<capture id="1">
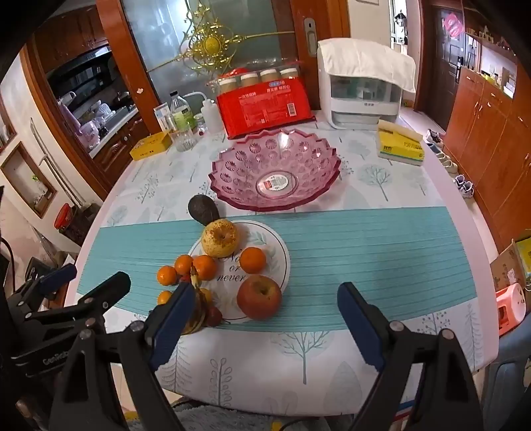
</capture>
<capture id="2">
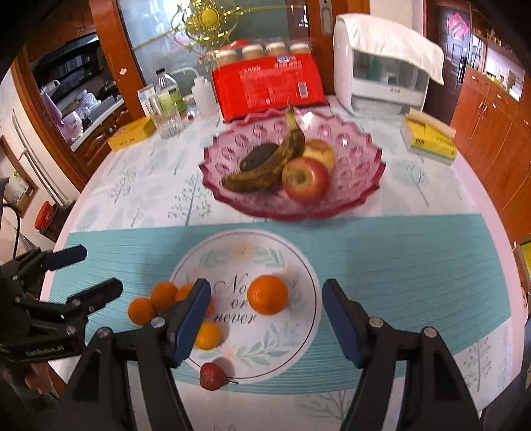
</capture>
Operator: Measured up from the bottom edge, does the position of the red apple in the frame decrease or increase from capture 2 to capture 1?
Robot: Decrease
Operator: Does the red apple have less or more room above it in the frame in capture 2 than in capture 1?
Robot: Less
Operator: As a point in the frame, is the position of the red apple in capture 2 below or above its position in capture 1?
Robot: Above
